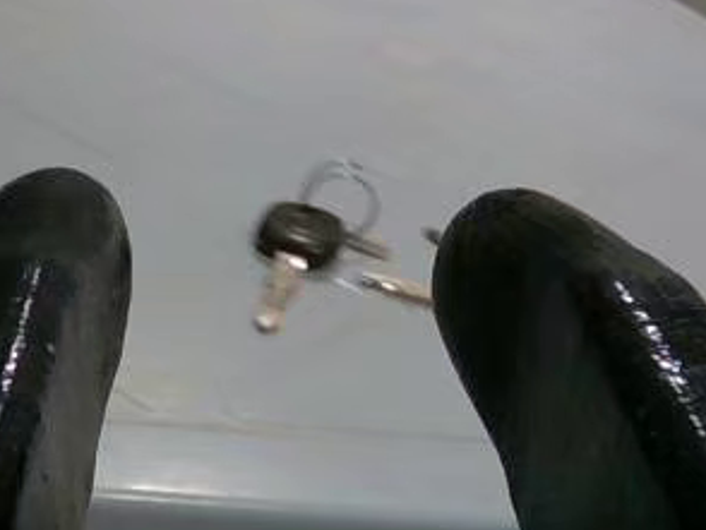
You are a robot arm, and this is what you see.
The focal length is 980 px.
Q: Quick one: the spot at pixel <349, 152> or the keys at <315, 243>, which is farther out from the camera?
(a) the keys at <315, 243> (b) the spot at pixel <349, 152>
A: (b)
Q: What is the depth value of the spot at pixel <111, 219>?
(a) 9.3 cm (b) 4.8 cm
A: (a)
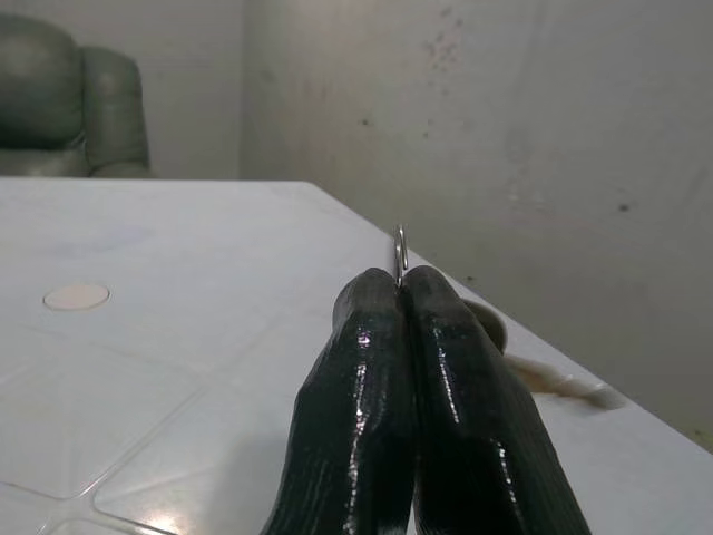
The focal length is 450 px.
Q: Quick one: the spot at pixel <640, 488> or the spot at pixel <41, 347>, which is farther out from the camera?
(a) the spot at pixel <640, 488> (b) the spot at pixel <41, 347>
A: (b)
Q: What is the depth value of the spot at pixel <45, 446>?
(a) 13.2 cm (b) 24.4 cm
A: (b)
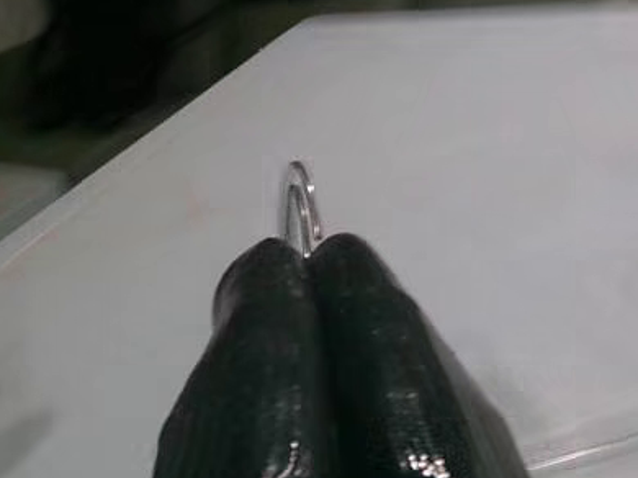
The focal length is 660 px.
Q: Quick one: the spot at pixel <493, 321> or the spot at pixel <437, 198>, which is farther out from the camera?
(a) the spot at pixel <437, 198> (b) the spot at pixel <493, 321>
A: (a)
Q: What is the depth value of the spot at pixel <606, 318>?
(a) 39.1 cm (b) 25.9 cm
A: (b)
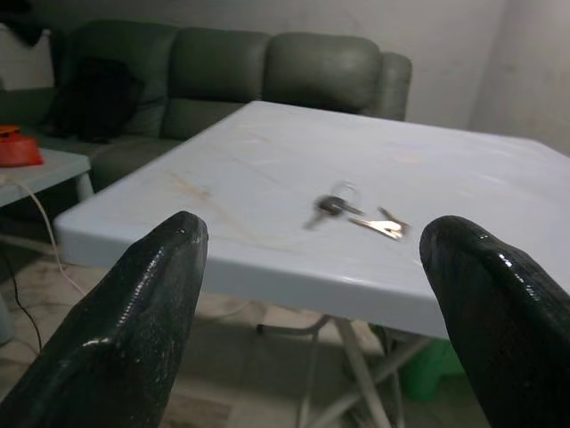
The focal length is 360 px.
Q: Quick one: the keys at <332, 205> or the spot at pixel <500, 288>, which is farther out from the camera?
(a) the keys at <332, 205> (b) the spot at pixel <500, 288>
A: (a)
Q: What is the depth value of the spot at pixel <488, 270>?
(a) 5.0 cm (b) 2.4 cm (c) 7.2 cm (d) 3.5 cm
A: (c)
